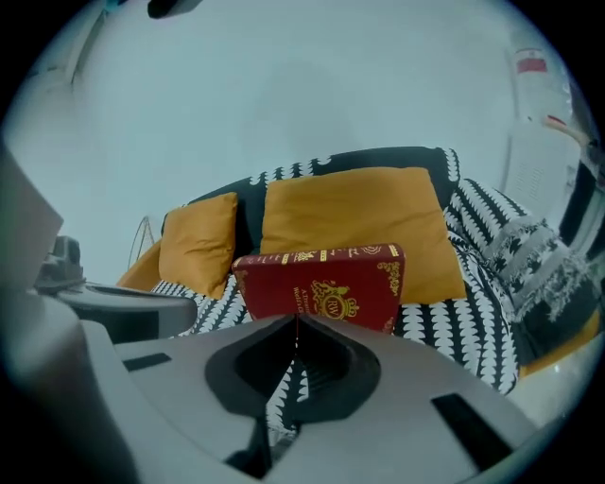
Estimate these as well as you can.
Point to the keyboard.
Not in the image.
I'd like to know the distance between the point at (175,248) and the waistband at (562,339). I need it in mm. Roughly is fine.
Not visible.
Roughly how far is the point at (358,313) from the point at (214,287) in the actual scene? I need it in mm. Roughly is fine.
412 mm.
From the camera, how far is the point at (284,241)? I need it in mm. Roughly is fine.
321 mm.
